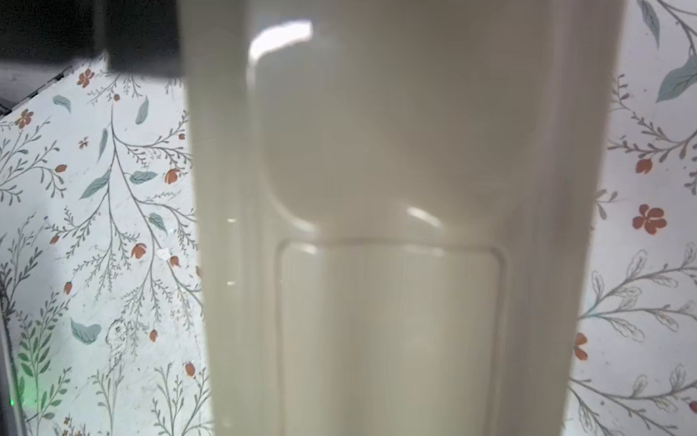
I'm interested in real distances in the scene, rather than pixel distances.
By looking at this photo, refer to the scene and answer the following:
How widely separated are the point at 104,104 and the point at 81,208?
0.310 feet

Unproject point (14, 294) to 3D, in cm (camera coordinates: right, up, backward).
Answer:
(-24.4, -5.3, -34.3)

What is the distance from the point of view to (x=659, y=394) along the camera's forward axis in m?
0.201

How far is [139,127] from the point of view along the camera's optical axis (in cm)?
37.5

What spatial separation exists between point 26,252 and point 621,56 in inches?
17.61

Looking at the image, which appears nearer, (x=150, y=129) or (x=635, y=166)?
(x=635, y=166)

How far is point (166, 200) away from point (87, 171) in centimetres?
8.7

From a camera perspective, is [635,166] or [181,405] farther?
[181,405]

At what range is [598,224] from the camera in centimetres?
23.9

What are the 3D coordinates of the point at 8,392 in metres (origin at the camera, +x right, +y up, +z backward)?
(-0.225, -0.109, -0.311)

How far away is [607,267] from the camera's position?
23.0 cm

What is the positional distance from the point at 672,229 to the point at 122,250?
1.159 feet

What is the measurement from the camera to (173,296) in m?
0.303

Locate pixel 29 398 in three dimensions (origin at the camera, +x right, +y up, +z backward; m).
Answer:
(-0.207, -0.111, -0.305)

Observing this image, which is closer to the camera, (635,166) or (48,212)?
(635,166)

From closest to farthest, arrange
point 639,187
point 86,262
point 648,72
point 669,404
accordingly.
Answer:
1. point 669,404
2. point 639,187
3. point 648,72
4. point 86,262

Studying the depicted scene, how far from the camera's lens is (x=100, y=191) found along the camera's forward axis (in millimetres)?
360

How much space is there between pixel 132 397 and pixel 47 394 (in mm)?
65

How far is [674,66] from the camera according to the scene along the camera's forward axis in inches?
10.27

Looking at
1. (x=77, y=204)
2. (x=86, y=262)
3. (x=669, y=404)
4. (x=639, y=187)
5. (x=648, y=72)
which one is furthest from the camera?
(x=77, y=204)

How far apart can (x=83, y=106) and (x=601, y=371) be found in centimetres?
43.9

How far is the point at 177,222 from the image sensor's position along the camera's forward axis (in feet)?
1.070

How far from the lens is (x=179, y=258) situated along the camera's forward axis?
12.35 inches
